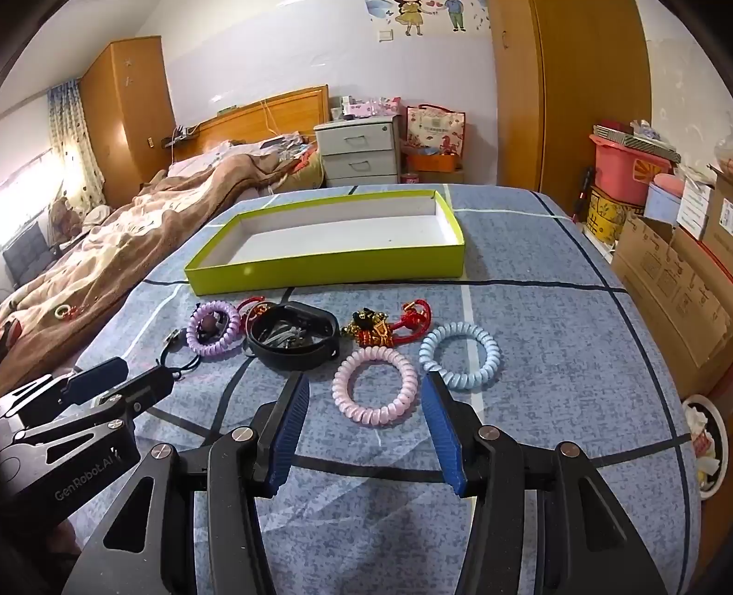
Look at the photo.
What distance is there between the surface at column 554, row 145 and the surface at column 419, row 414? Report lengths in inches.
approx. 44 inches
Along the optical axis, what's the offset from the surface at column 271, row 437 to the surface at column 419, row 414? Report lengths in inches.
approx. 3 inches
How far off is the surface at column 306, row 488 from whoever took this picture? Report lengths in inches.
approx. 5 inches
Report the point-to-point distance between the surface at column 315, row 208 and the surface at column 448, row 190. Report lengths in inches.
approx. 8 inches
